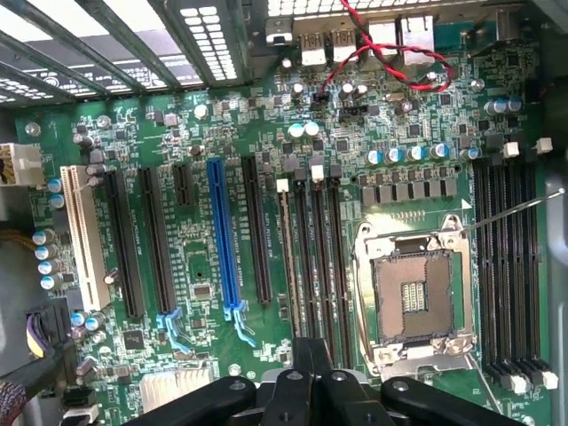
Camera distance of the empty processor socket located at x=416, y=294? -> 22.9 cm
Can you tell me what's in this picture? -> It shows the inside of a computer case, with a large circuit board full of slots and components, and a dark gripper reaching in from the bottom edge.
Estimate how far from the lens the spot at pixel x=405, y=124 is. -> 21.8 cm
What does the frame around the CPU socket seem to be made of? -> It seems to be made of metal.
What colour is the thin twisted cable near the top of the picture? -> The cable is red.
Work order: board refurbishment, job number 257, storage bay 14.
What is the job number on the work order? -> The job number is 257.
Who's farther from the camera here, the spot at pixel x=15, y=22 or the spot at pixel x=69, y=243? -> The spot at pixel x=69, y=243
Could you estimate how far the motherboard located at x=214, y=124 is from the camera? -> 21.4 cm
